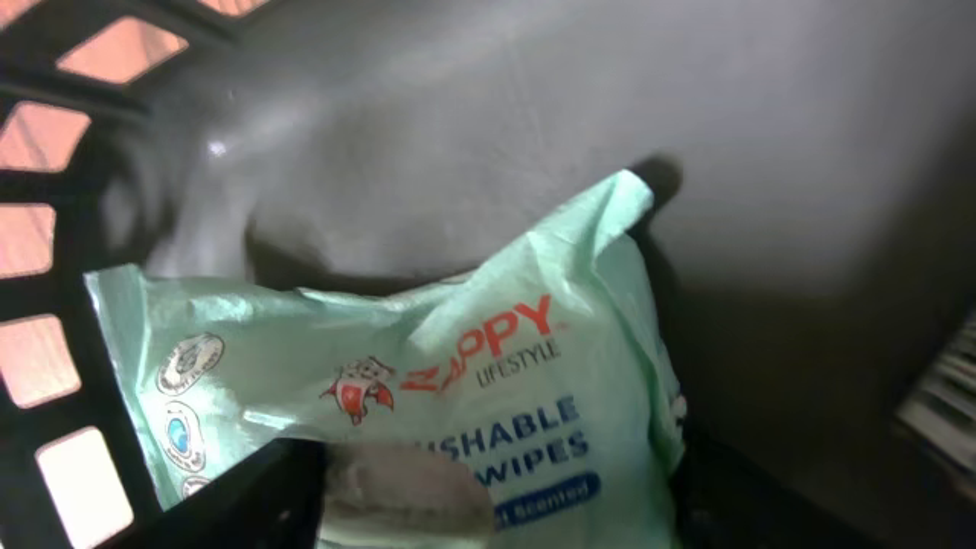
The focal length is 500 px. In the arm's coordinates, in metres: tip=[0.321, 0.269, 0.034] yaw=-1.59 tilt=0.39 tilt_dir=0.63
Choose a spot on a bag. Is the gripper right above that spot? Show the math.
Bag: at (499, 366)
Spot straight below the gripper: (486, 450)
Gap right in the picture: about 0.006 m
Gap up in the picture: about 0.022 m
Picture right, in the arm's axes = (cos(yaw), sin(yaw)) = (cos(-1.59), sin(-1.59)) = (-0.019, -1.000)
Picture up, in the arm's axes = (-sin(yaw), cos(yaw)) = (1.000, -0.019)
Move = gap right * picture right + gap up * picture up = 0.006 * (-0.019, -1.000) + 0.022 * (1.000, -0.019) = (0.022, -0.006) m
New position = tip + move = (0.321, 0.269) + (0.022, -0.006) = (0.343, 0.263) m
Distance to move = sqrt(0.022^2 + (-0.006)^2) = 0.023 m
Lined up (within 0.02 m)? 0.023 >= 0.02, so no
